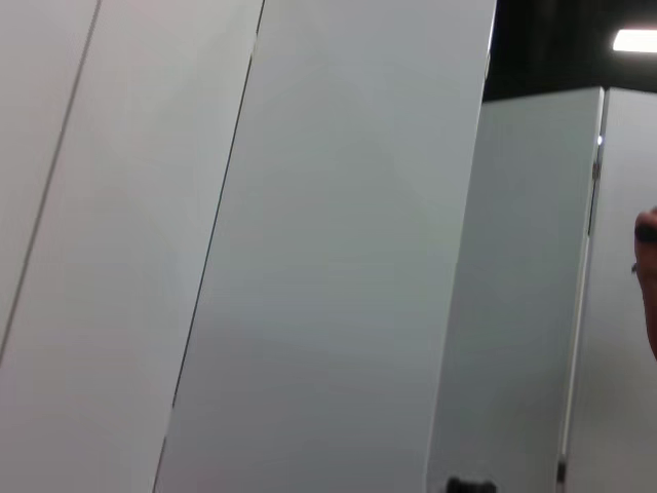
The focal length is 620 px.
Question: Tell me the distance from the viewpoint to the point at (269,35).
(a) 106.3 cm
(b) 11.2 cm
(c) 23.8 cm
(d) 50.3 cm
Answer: a

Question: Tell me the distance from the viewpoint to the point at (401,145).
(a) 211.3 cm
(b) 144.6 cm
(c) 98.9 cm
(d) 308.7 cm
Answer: c

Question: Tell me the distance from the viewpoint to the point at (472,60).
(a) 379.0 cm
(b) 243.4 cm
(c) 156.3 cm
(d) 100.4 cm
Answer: d

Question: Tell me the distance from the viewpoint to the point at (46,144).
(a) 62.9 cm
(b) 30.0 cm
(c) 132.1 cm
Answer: a

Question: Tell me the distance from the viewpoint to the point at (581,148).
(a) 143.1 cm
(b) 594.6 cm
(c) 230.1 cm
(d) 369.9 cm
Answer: a

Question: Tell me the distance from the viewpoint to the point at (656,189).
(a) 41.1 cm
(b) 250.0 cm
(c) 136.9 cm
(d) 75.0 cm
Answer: c

